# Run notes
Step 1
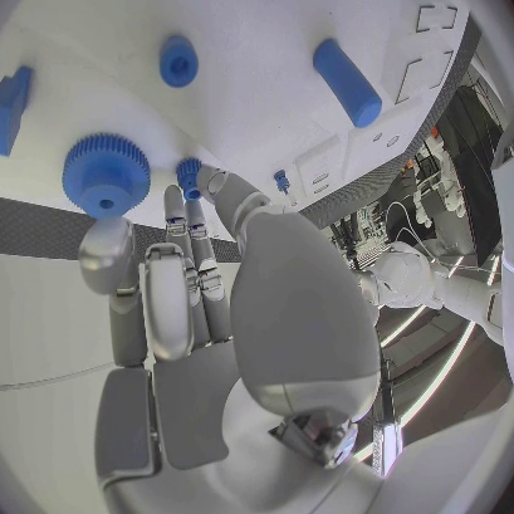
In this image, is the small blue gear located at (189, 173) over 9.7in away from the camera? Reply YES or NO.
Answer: NO
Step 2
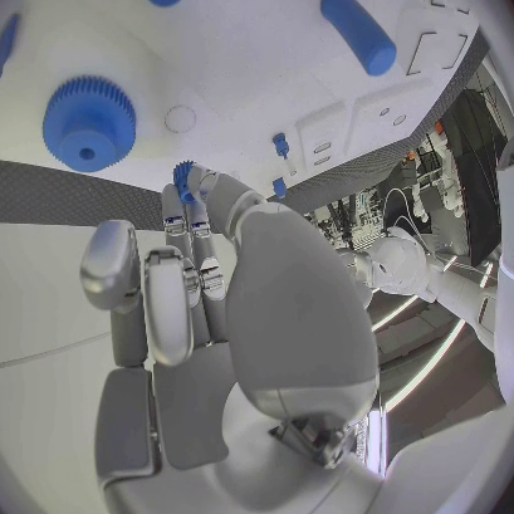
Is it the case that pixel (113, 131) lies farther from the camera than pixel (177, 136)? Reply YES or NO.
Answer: NO
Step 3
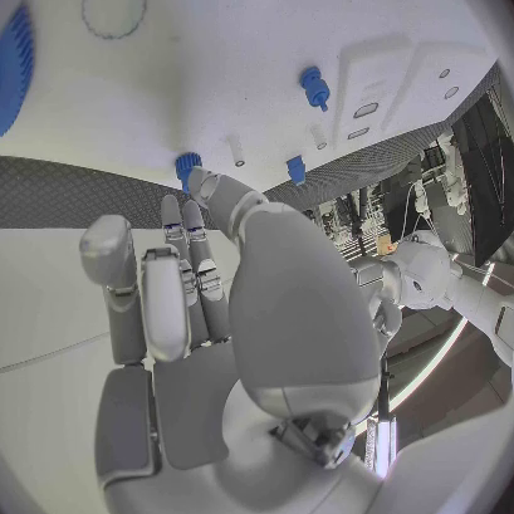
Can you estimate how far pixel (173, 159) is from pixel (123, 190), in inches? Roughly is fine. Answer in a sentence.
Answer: As the crow flies, pixel (123, 190) to pixel (173, 159) is 3in.
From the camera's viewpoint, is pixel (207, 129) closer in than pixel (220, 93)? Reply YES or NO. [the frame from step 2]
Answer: NO
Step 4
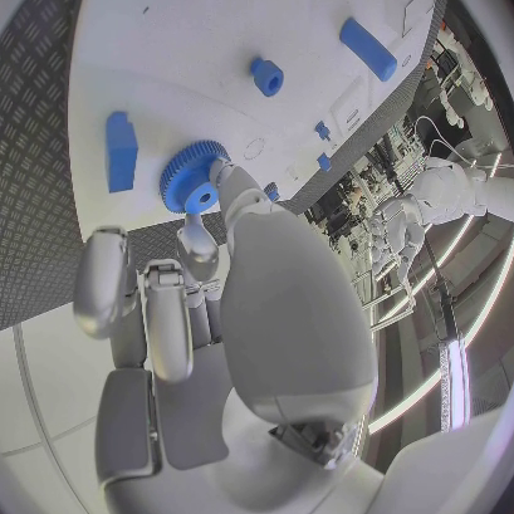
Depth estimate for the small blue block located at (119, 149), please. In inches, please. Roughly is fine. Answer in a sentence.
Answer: The distance between the lens and the small blue block located at (119, 149) is 2in.
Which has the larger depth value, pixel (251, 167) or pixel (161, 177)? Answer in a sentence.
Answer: In this photo, of pixel (251, 167) and pixel (161, 177), the more distant one is pixel (251, 167).
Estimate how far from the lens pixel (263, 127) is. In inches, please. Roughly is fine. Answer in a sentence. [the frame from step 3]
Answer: Pixel (263, 127) lies at roughly 5in from the camera.
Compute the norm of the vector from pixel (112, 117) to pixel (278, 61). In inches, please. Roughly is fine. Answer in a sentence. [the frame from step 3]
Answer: Measured point to point, pixel (112, 117) and pixel (278, 61) are 4in apart.
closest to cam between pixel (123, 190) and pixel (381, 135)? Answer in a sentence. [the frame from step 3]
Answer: Pixel (123, 190) and pixel (381, 135) differ in depth, and the closer of them is pixel (123, 190).
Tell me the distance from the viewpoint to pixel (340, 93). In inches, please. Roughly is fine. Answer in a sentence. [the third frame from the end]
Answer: The camera is separated from pixel (340, 93) by 5in.
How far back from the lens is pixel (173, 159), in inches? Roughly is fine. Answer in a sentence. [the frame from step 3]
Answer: The camera depth at pixel (173, 159) is 4in.
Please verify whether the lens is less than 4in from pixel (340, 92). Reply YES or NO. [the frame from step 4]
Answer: NO
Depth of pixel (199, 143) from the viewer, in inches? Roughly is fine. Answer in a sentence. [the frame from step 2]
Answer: Looking through the camera, pixel (199, 143) is about 5in away.
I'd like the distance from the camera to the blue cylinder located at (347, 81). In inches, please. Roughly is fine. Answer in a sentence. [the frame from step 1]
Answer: Along the camera's viewing axis, the blue cylinder located at (347, 81) is 2in out.
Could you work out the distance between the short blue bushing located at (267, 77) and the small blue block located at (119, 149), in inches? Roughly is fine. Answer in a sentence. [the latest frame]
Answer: The distance of the short blue bushing located at (267, 77) from the small blue block located at (119, 149) is about 3in.
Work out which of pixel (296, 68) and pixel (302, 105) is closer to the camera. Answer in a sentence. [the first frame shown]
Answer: Looking at pixel (296, 68) and pixel (302, 105), what sits nearer the lens is pixel (296, 68).
